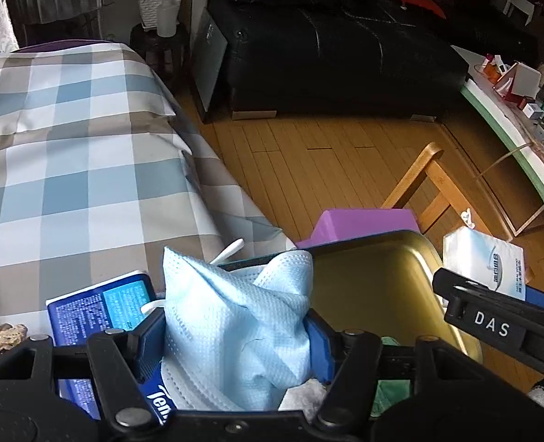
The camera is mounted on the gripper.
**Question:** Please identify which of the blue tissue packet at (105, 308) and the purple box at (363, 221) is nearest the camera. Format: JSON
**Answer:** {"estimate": "blue tissue packet"}

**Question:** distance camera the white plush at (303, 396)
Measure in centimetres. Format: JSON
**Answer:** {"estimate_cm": 24.1}

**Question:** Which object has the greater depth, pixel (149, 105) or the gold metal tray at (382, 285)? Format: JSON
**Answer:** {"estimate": "pixel (149, 105)"}

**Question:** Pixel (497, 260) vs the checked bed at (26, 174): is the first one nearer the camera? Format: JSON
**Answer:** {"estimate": true}

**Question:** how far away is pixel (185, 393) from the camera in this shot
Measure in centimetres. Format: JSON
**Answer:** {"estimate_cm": 11.2}

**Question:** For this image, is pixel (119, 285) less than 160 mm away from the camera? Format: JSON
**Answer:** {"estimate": false}

